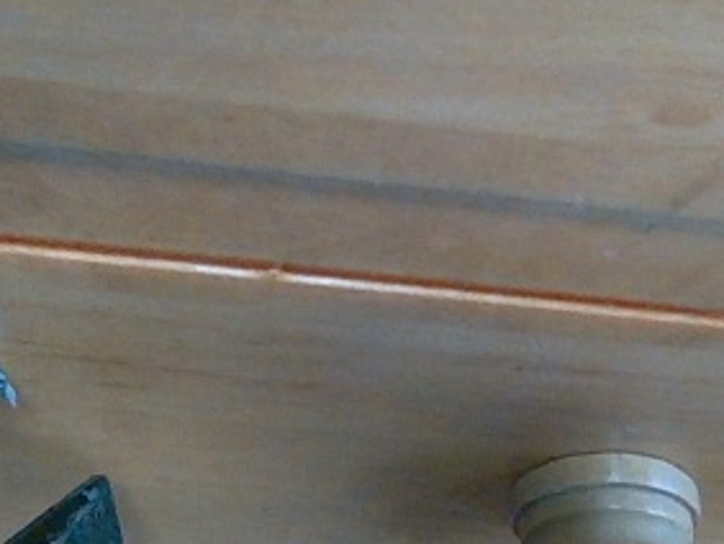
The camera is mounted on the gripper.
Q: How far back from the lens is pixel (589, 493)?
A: That's 9.3 centimetres.
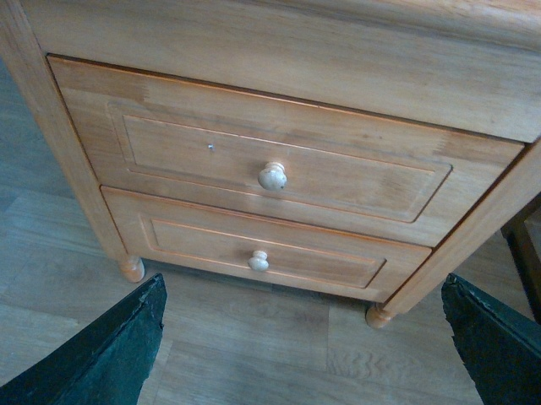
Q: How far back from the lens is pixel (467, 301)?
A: That's 8.8 centimetres.
